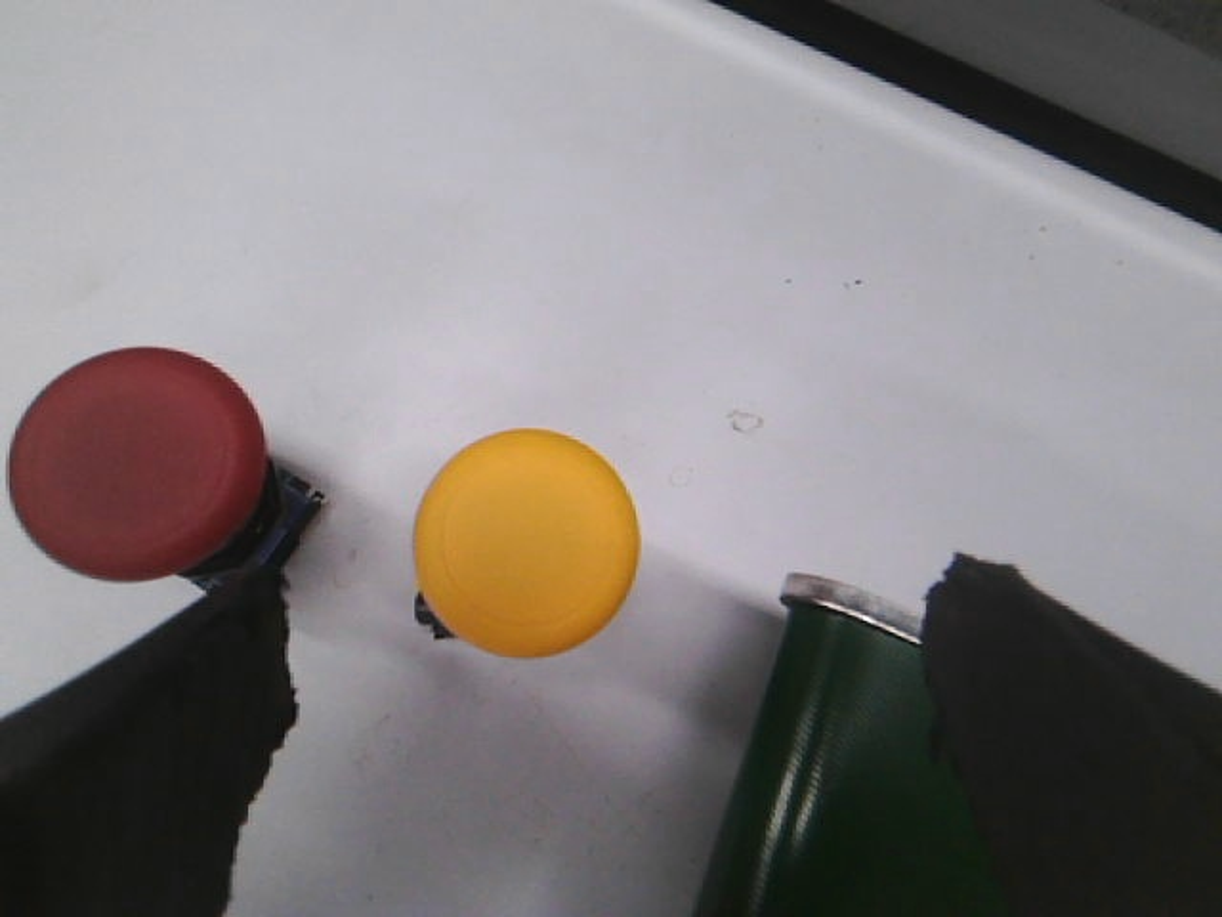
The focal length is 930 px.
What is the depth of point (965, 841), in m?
0.158
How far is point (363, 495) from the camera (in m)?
0.229
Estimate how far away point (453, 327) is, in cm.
24.3
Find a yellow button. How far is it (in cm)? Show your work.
Position in the image: (527, 535)
Edges: (526, 430), (526, 656)
Size in pixels = 656 - 430 = 226 px
Real size ≈ 3.8 cm
Depth = focal length · real size / size in pixels = 930 · 3.8 / 226 = 15.6 cm
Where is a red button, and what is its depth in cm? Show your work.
Position in the image: (138, 457)
Edges: (54, 381), (220, 547)
Size in pixels = √((220 - 54)² + (547 - 381)²) = 235 px
Real size ≈ 3.8 cm
Depth = focal length · real size / size in pixels = 930 · 3.8 / 235 = 15.0 cm
